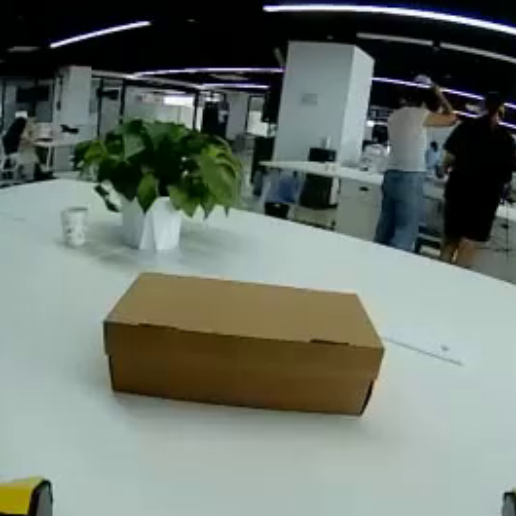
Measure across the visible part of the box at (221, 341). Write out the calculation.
True size ≈ 29.3 cm
Endpoints: (103, 329), (380, 358)
Size in the image = sqrt((380 - 103)^2 + (358 - 329)^2) = 279 px
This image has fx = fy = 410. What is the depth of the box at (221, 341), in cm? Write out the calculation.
Distance = focal length * true size / size in the image = 410 * 29.3 / 279 = 43.1 cm
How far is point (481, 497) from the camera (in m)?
0.34
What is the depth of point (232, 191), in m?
0.90
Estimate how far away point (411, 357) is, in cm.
60.3
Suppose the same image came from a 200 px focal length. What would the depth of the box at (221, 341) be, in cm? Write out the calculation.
Distance = focal length * true size / size in the image = 200 * 29.3 / 279 = 21.0 cm
